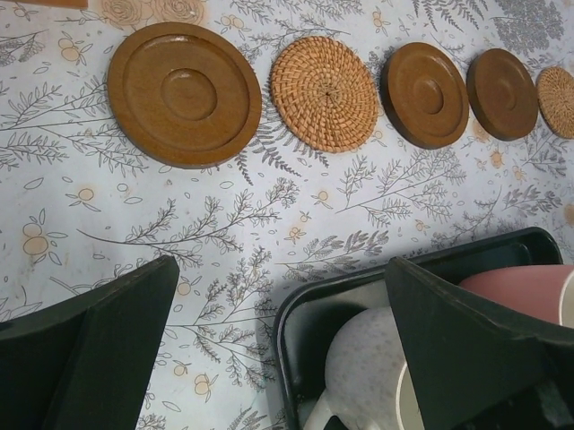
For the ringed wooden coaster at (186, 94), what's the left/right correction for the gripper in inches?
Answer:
Left by 2.8 in.
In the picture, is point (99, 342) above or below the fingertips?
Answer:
Below.
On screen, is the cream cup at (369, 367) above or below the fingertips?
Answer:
Below.
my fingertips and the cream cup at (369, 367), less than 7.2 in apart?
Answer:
Yep.
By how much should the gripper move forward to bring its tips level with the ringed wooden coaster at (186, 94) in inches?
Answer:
Around 6.0 in.
